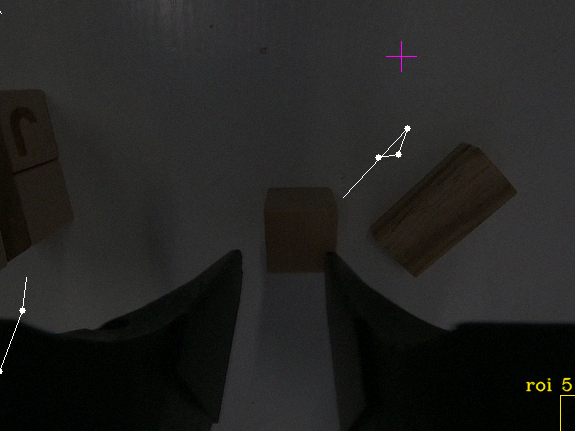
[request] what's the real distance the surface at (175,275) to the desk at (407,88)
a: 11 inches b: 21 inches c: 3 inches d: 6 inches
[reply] d
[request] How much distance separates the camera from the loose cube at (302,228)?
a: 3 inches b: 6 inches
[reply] b
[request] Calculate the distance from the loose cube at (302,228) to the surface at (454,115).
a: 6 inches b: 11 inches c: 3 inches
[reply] c
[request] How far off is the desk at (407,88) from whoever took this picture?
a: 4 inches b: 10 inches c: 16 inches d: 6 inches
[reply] d
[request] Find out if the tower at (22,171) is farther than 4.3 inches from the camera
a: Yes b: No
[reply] a
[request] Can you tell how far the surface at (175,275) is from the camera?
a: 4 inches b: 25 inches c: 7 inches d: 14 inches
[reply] c
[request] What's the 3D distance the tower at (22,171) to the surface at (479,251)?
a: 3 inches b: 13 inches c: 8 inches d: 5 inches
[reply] c
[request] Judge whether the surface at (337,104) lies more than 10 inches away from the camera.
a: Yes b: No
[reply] b
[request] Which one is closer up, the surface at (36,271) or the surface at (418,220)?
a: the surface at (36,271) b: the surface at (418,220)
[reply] b
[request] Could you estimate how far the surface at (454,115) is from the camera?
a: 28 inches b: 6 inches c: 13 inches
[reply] b
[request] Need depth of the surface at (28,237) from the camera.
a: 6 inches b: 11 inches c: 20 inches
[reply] a
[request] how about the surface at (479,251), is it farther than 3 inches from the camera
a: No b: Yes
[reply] b
